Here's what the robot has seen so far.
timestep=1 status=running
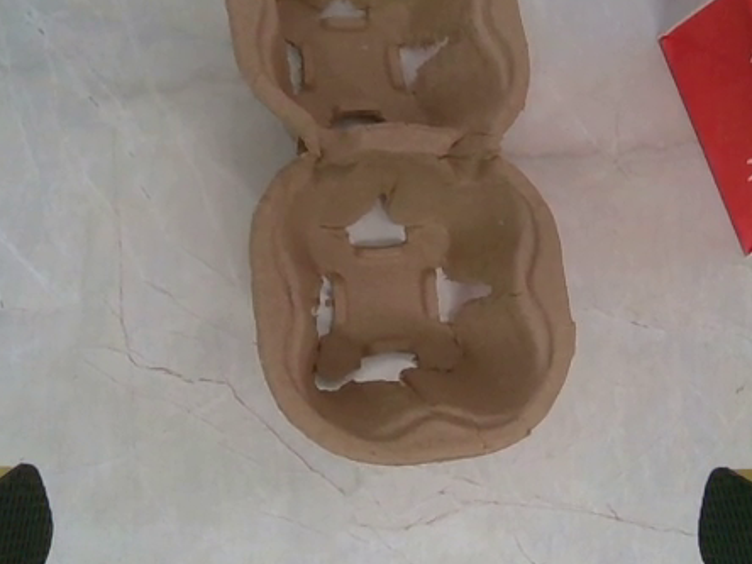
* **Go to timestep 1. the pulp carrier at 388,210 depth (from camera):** 25.6cm
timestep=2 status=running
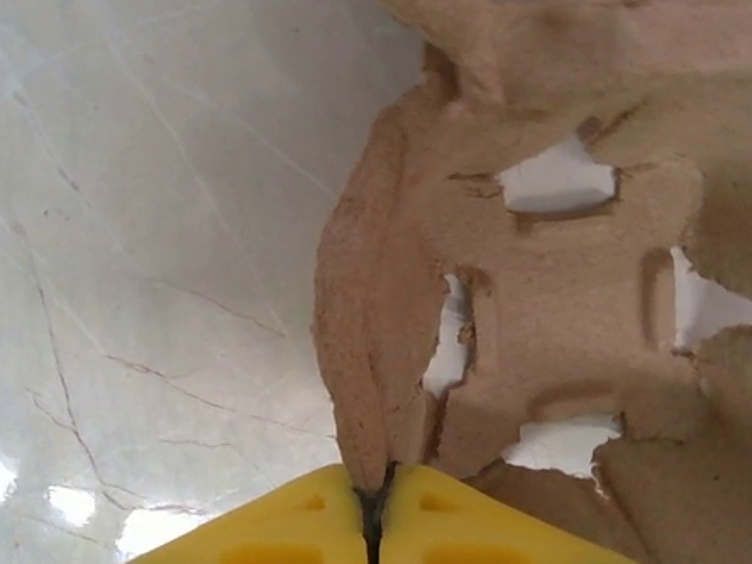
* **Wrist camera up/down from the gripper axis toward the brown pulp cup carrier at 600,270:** Up
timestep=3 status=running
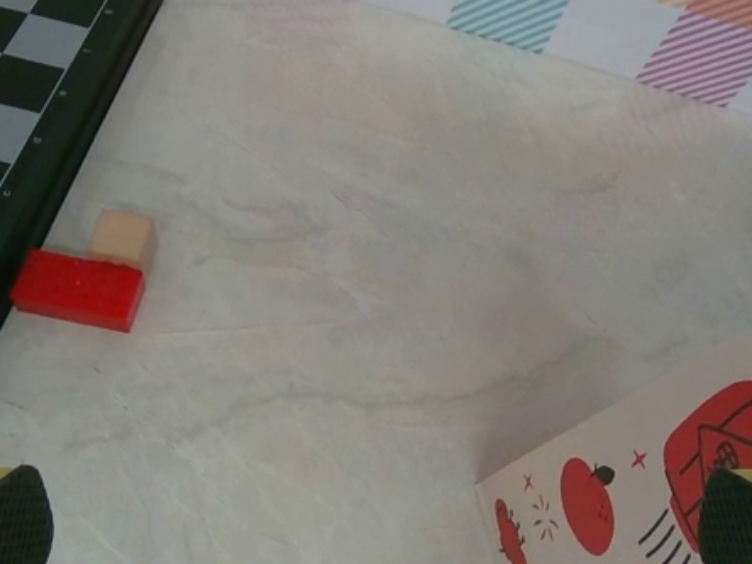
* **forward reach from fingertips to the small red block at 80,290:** 25.2cm
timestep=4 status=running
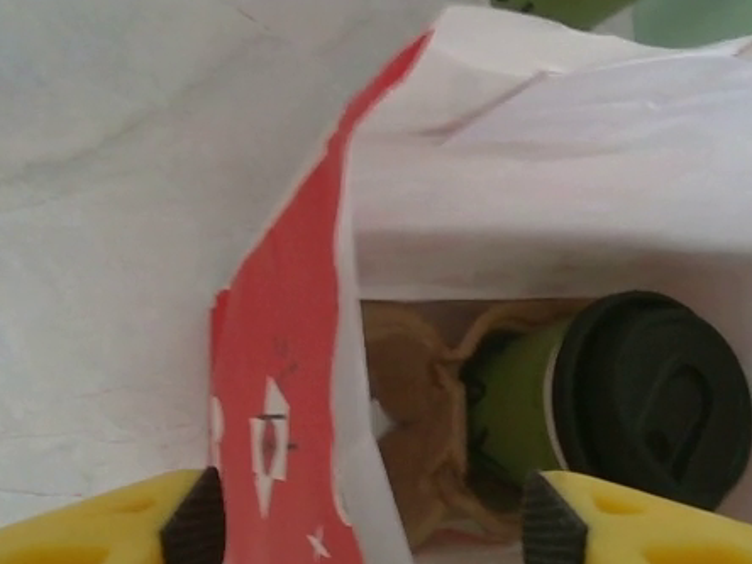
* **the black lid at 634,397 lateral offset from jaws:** Right 9.1cm
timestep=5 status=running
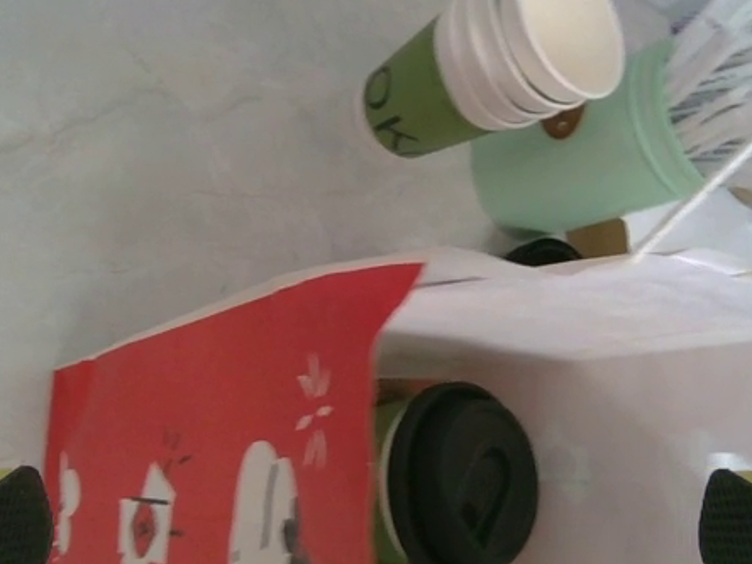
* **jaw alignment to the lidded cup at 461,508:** Right 3.8cm and down 14.4cm
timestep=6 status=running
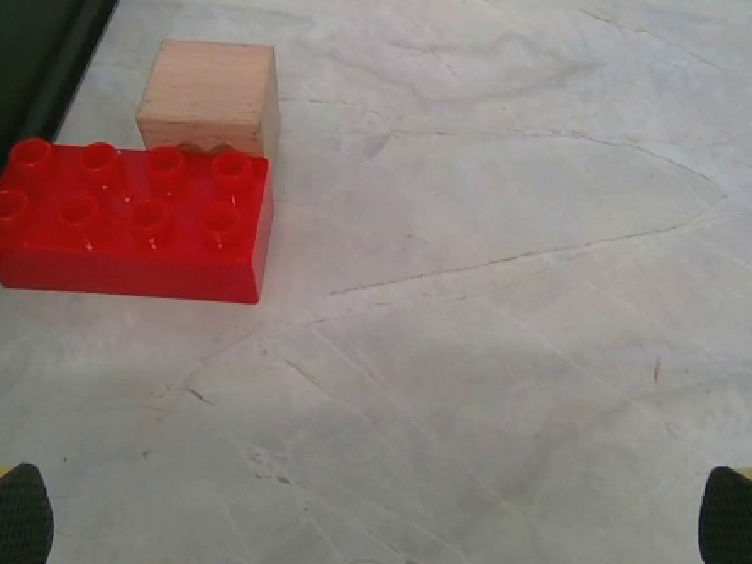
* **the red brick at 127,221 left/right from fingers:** Left 5.5cm
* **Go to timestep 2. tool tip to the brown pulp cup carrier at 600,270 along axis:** 4.9cm
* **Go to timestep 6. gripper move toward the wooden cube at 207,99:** Left 4.0cm, up 3.6cm and forward 9.3cm
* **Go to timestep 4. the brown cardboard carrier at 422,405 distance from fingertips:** 20.1cm
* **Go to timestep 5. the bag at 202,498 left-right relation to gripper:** Left
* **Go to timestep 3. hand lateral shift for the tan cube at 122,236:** Left 14.0cm
